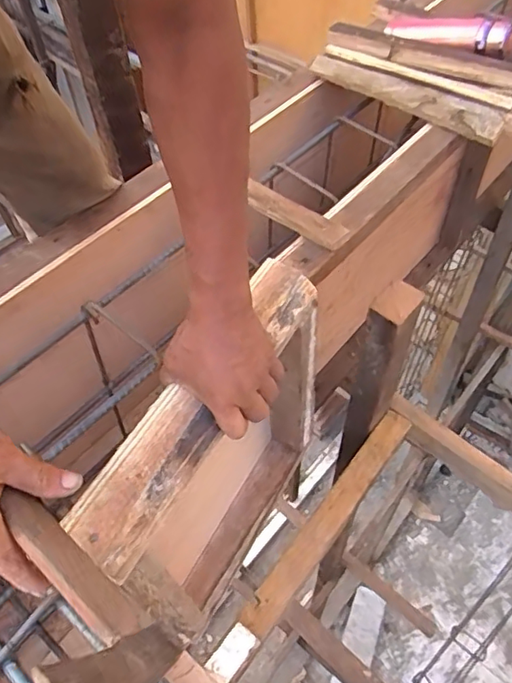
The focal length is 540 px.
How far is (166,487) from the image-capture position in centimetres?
48.2

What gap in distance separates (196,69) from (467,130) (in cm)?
58.1

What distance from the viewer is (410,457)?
2042 millimetres

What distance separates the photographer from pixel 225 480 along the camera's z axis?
0.791 m

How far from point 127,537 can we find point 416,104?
75.2 cm

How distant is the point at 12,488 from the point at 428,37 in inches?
39.31

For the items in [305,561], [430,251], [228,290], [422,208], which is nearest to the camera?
[228,290]

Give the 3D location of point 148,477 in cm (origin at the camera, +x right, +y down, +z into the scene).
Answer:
(-9.6, 12.1, 47.9)

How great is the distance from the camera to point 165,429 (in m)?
0.507

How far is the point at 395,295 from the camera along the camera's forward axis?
737 millimetres

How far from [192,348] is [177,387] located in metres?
0.048

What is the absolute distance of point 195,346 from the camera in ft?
1.654

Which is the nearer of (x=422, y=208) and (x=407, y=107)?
(x=407, y=107)

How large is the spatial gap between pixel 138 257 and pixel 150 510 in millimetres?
379

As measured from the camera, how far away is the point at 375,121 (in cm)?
102.4

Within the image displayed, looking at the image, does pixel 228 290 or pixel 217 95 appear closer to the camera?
pixel 217 95

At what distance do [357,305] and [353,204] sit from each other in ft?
0.922

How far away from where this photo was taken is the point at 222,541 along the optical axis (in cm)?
80.5

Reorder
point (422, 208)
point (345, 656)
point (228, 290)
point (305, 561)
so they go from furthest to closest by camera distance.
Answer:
point (345, 656) > point (422, 208) > point (305, 561) > point (228, 290)

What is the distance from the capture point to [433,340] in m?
2.816

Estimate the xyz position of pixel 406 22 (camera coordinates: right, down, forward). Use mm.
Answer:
(283, -597, 1010)

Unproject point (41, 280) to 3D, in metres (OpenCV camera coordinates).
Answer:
(-0.272, -0.077, 0.688)

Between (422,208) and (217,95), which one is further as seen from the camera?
(422,208)
